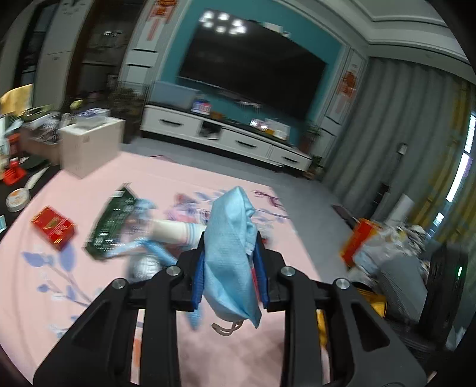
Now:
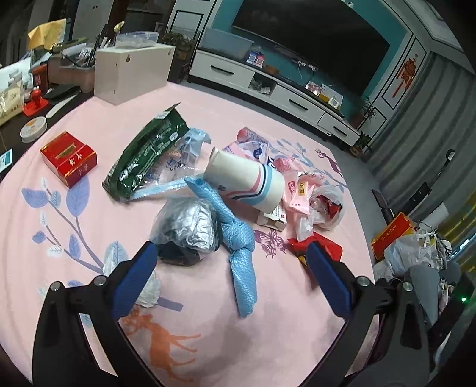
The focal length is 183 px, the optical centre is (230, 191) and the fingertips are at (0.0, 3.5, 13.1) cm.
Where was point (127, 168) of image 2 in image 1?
[99, 236]
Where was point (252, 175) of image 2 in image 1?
[182, 234]
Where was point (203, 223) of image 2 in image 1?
[153, 268]
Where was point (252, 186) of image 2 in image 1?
[183, 240]
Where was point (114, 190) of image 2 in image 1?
[93, 252]
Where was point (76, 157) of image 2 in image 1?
[61, 228]
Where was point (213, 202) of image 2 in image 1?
[160, 254]
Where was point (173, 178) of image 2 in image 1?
[133, 239]
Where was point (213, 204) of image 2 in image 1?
[160, 255]
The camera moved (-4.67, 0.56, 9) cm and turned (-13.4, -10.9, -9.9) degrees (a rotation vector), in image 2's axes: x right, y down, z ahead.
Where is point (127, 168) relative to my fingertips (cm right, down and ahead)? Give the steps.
Same point in image 1: (99, 236)
Lens distortion: too large to triangulate
Estimated depth ≈ 18.3 cm
Right of the camera ≈ -11.7 cm
Down from the camera ≈ -2.6 cm
From the fingertips = (right, down, depth) − fingertips = (-11.7, -2.6, 18.3) − (0.0, 3.5, 13.1) = (-11.7, -6.1, 5.2) cm
Between the fingers? no
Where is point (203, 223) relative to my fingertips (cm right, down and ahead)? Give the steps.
Same point in image 1: (153, 268)
Lens distortion: too large to triangulate
Estimated depth ≈ 15.3 cm
Right of the camera = (x − centre x) × depth ÷ focal length = (203 − 230) × 15.3 ÷ 183 = -2.3 cm
Down from the camera = (y − centre y) × depth ÷ focal length = (223 − 191) × 15.3 ÷ 183 = 2.7 cm
From the fingertips = (right, down, depth) − fingertips = (-2.3, 2.7, 15.3) − (0.0, 3.5, 13.1) = (-2.3, -0.8, 2.2) cm
Between the fingers? no
